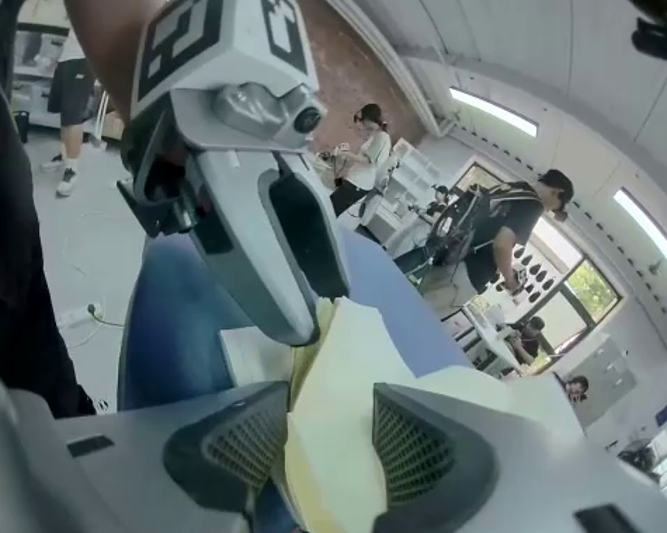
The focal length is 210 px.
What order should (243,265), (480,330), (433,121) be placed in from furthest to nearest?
(433,121) > (480,330) > (243,265)

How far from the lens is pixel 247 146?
12.5cm

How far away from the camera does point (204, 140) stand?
122 millimetres

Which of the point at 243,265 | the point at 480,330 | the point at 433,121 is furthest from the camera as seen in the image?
the point at 433,121

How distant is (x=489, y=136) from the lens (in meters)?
2.985

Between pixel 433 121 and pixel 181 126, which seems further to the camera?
pixel 433 121

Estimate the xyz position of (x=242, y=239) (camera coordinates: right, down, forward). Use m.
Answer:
(-0.053, -0.016, 0.119)

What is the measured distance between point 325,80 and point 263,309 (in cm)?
358.9

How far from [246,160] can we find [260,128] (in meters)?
0.027

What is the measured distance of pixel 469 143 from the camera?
3430 millimetres

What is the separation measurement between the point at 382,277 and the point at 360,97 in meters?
3.679

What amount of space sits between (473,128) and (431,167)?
1099 millimetres

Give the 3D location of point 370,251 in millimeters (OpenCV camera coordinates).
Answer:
(95, -39, 554)

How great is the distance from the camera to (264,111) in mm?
128

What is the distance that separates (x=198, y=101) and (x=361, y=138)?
4059 millimetres

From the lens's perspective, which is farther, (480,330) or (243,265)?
(480,330)

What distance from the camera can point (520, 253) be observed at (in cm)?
303.2

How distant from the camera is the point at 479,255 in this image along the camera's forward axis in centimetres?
99.3

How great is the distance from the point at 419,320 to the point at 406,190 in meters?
4.057

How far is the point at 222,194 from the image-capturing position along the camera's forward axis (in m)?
0.120

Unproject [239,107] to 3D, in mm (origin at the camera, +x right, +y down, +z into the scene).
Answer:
(-66, -114, 126)

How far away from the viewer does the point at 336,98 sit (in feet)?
9.169
